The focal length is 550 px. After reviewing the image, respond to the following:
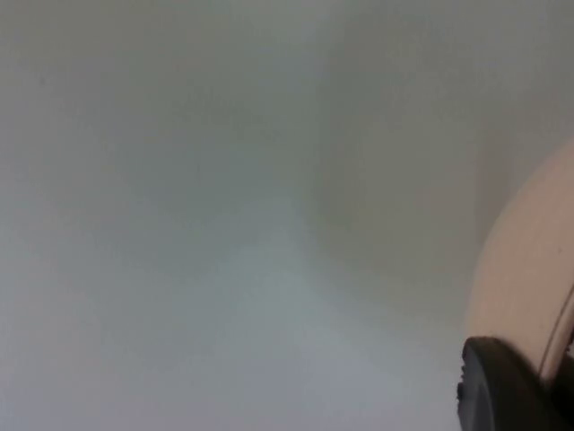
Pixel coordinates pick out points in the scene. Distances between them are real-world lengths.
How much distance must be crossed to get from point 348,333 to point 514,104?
104 millimetres

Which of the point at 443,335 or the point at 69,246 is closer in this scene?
the point at 69,246

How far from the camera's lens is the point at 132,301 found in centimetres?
19.2

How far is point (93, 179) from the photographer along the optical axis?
0.180 metres

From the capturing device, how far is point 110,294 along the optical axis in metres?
0.190

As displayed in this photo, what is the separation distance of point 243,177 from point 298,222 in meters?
0.026

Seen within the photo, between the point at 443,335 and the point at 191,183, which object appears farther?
the point at 443,335

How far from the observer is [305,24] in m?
0.181

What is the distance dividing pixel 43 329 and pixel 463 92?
0.166m

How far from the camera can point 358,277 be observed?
20.6 centimetres

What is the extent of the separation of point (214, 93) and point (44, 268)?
0.265ft

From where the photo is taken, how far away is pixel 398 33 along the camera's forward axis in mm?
189

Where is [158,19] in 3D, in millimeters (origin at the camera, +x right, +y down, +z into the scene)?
(-41, -64, 172)

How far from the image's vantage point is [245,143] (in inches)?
7.34

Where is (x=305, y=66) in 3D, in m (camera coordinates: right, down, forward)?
(0.005, -0.053, 0.185)

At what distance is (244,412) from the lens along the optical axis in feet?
0.690

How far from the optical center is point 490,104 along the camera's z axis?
0.648 ft

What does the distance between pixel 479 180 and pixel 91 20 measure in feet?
0.465

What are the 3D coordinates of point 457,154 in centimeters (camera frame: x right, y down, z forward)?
(6.0, -2.5, 19.8)

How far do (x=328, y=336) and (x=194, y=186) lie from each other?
0.077m

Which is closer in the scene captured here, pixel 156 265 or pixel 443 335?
pixel 156 265
